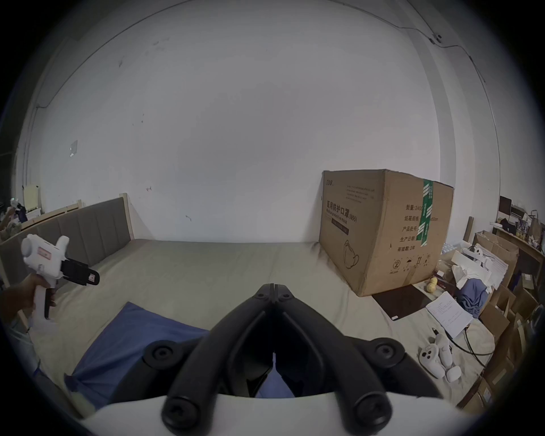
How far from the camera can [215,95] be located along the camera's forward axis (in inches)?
33.20

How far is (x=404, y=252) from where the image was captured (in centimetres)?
49.9

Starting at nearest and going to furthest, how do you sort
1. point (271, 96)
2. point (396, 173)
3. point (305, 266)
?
point (396, 173) < point (305, 266) < point (271, 96)

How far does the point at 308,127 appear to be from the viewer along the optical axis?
94.1 centimetres

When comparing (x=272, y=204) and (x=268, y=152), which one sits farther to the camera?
(x=272, y=204)

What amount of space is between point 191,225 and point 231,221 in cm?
30.4

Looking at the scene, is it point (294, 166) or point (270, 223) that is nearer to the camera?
point (294, 166)

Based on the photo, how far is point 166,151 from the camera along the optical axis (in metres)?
0.917

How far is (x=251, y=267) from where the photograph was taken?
776 millimetres

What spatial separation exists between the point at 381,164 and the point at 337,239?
2.493 feet

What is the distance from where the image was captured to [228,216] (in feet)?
3.484

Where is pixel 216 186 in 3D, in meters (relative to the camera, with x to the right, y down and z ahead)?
(-0.367, -0.209, 1.009)

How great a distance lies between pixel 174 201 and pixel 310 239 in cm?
101.7

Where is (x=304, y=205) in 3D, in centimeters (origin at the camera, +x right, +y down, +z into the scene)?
(21.8, -9.0, 107.7)

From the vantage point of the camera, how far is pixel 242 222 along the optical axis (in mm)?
1080

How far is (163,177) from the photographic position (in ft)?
3.154

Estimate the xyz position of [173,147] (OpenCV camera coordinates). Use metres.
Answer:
(-0.689, -0.495, 0.915)

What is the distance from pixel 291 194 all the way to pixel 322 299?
2.265 ft

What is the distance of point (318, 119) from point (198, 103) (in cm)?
83.0

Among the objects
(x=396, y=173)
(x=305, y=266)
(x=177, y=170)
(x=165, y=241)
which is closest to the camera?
(x=396, y=173)

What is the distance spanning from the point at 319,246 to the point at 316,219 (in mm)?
192

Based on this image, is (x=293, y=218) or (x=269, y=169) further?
(x=293, y=218)

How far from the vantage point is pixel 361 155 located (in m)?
1.003
